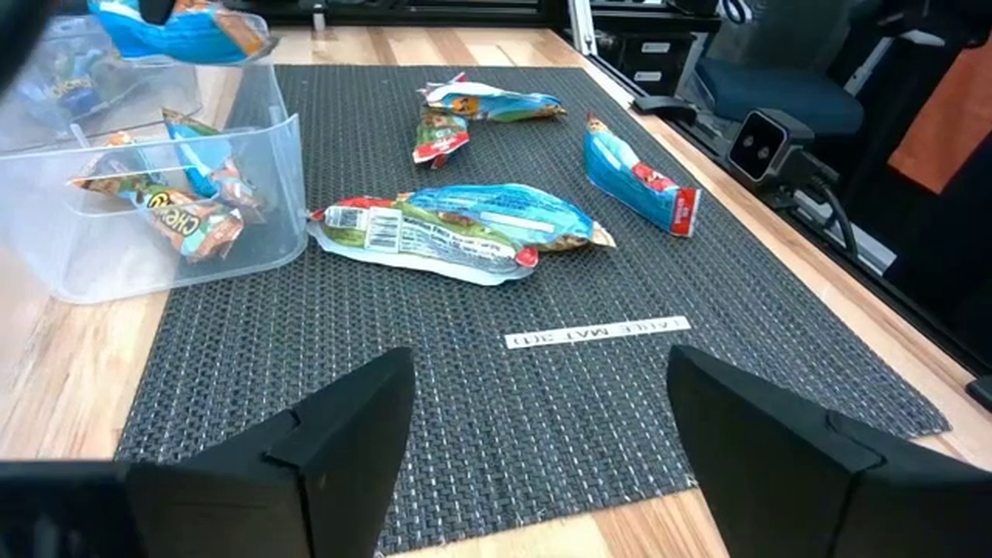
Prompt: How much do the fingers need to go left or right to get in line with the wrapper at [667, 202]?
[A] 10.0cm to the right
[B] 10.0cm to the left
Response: A

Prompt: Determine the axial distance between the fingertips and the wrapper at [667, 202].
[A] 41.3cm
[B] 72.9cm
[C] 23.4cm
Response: C

